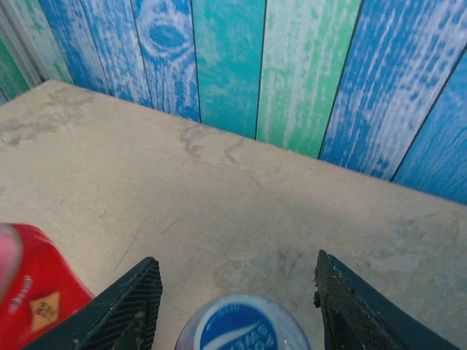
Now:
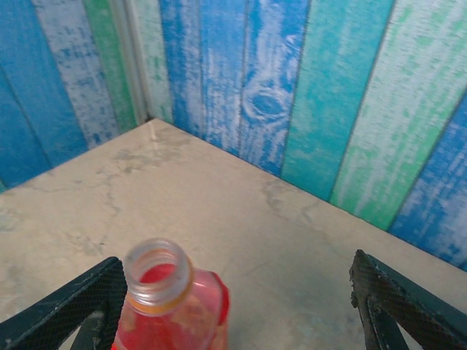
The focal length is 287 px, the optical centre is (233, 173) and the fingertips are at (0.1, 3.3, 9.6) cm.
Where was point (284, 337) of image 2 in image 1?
[210, 291]
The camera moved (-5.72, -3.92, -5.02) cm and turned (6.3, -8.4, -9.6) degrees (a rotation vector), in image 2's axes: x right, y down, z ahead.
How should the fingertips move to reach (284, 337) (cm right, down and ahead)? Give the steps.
Same point in image 1: (210, 291)
Lens distortion: small
Corrected for the turn = (210, 291) rotated by (-6.3, 8.4, 9.6) degrees = (229, 327)
Disparity in x = 229 - 284 = -55 px
Pixels from centre = 229 - 233 = -4 px
Depth = (focal length * move right - pixels from centre * move ahead) / disparity = (287 * (-5.72) - (-4) * (-5.02)) / (-55) = (-1641.64 - 20.08) / (-55) = -1661.72 / (-55) = 30.2 cm
Right of the camera: about 5.5 cm
Down from the camera: about 17.5 cm
Offset = (right, down, depth) - fingertips = (5.5, 17.5, 30.2) - (0.1, 3.3, 9.6) = (5.4, 14.2, 20.6) cm
Would the fingertips close on that exact spot? no
